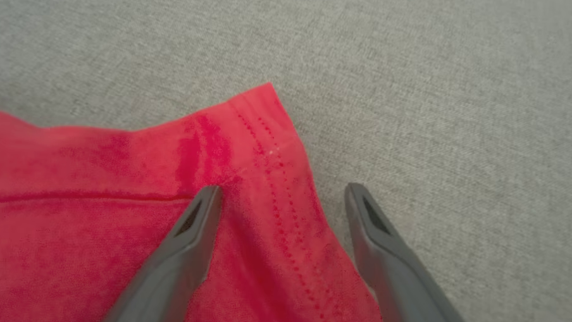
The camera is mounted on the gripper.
(1) Can you tell how far the spot at pixel <193, 22> is from the camera in cm? Answer in a sentence.
Solution: The camera is separated from the spot at pixel <193, 22> by 14.6 cm.
(2) Any idea how far the spot at pixel <455, 177> is from the spot at pixel <137, 120> in cm? Answer in a sentence.
Solution: The 3D distance between the spot at pixel <455, 177> and the spot at pixel <137, 120> comes to 12.1 cm.
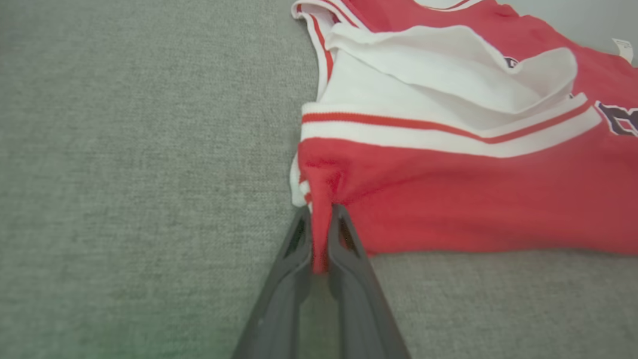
(3) Can you tell how far the spot at pixel <472, 176> is from the camera in cm? Answer in a sentence.
Solution: The camera is separated from the spot at pixel <472, 176> by 12.5 cm.
(4) Any idea how far the spot at pixel <472, 176> is from the spot at pixel <486, 170> in cm? Answer in a sentence.
Solution: The 3D distance between the spot at pixel <472, 176> and the spot at pixel <486, 170> comes to 0.7 cm.
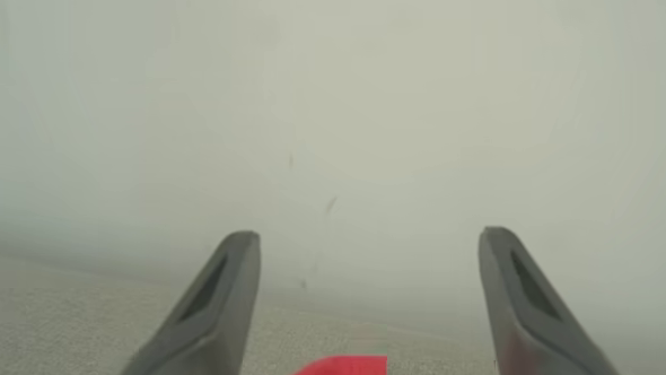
(5) Can you tell how far the spot at pixel <60, 20> is from the camera in cm? Answer in a sentence.
Solution: The camera is separated from the spot at pixel <60, 20> by 45.8 cm.
(6) Any idea how far the spot at pixel <191, 215> is from the spot at pixel <17, 288> in cm? Answer in a sentence.
Solution: The 3D distance between the spot at pixel <191, 215> and the spot at pixel <17, 288> comes to 14.8 cm.
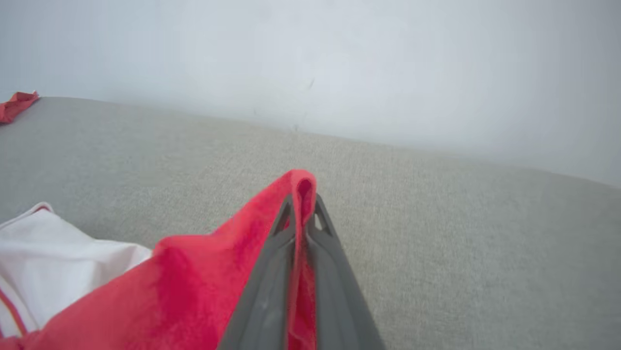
(7) Can you tell how far the spot at pixel <355, 100> is from the camera in cm? Answer in a sentence.
Solution: The camera is separated from the spot at pixel <355, 100> by 41.7 cm.
(8) Any idea how far the spot at pixel <458, 106> is from the spot at pixel <356, 37> in cm? Answer in a sentence.
Solution: The 3D distance between the spot at pixel <458, 106> and the spot at pixel <356, 37> comes to 19.5 cm.
